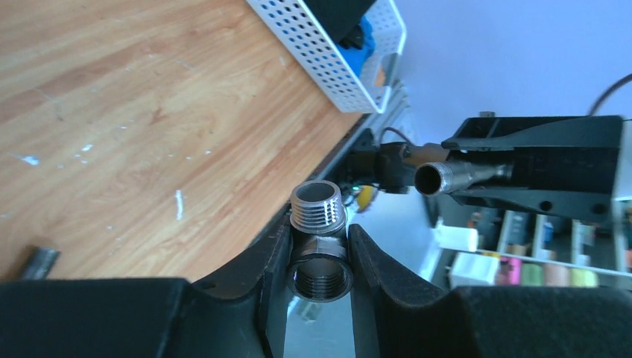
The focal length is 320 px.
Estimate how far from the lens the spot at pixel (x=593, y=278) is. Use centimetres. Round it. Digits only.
360
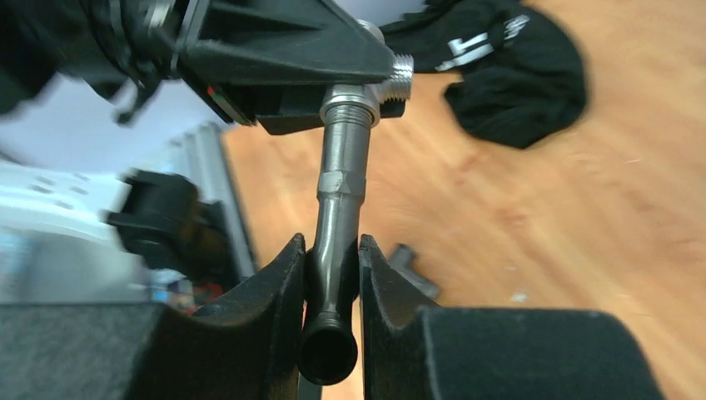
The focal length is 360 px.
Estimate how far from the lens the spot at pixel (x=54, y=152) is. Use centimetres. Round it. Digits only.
60
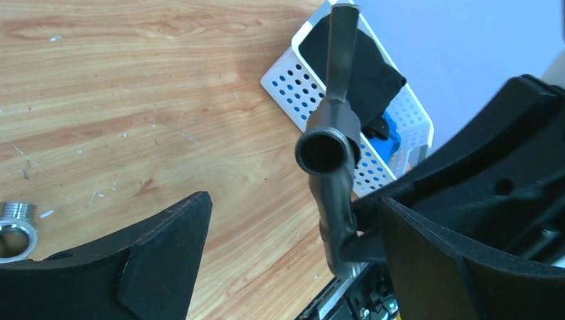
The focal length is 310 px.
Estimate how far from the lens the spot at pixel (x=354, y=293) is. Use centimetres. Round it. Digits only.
42
